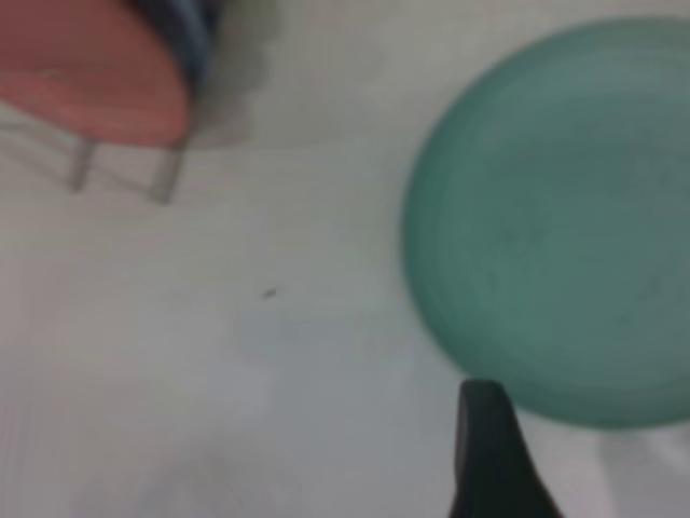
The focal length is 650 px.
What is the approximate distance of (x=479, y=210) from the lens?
0.341 m

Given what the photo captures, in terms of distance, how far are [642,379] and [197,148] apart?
302 millimetres

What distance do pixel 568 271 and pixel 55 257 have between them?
34.2 cm

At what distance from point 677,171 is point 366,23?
8.10 inches

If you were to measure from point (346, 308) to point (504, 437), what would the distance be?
262 millimetres

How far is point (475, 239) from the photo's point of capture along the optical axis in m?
0.337

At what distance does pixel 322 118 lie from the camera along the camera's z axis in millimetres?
407

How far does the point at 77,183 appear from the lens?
0.474 metres

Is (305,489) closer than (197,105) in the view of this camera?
Yes

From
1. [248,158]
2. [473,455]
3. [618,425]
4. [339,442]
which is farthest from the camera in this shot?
[248,158]

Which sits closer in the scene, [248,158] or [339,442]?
[339,442]

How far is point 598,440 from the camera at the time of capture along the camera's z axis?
29.5 cm

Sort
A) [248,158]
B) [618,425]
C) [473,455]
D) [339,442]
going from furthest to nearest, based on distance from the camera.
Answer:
1. [248,158]
2. [339,442]
3. [618,425]
4. [473,455]

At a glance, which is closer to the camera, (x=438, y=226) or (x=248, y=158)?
(x=438, y=226)

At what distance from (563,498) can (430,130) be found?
0.201 metres

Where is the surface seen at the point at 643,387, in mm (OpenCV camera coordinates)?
(132, 54, 288)

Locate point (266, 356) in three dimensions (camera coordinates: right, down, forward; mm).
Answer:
(-41, 53, 375)

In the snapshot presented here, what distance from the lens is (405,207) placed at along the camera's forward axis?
35.8cm

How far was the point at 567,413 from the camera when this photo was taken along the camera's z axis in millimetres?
294

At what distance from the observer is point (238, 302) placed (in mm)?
393

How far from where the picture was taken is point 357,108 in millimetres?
399

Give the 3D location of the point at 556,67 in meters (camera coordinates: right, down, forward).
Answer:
(0.113, -0.102, 0.343)

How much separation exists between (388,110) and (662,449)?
0.751ft
